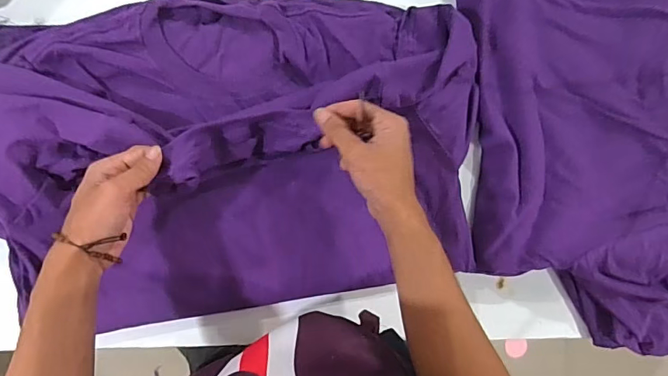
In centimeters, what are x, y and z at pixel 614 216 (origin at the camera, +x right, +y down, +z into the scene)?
(36.2, 3.8, 57.7)

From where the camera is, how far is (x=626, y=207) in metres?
0.576

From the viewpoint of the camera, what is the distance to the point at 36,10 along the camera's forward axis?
53.8cm

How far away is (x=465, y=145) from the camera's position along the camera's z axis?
0.564 metres

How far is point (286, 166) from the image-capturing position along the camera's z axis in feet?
1.785

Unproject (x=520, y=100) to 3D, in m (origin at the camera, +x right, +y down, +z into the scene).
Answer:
(0.247, -0.115, 0.598)

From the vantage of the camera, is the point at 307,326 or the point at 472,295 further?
the point at 472,295

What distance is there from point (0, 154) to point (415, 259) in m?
0.428

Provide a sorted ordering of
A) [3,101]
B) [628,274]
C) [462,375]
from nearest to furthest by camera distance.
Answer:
[462,375]
[3,101]
[628,274]

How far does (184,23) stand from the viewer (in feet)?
1.728

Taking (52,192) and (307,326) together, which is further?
(52,192)

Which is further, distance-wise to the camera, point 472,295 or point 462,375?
point 472,295

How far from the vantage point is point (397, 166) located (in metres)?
0.434

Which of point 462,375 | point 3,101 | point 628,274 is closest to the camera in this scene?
point 462,375

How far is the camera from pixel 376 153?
0.431 meters

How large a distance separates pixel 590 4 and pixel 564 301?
0.403 m

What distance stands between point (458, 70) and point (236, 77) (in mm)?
268

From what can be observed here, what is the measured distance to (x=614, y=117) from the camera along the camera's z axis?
0.597m

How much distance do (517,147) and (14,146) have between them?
0.573 metres

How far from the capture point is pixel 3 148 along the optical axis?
453 mm

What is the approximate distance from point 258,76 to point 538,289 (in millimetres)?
456

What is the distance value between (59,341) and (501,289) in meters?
0.503

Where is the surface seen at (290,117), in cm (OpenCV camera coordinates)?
(-4.9, -8.0, 51.3)
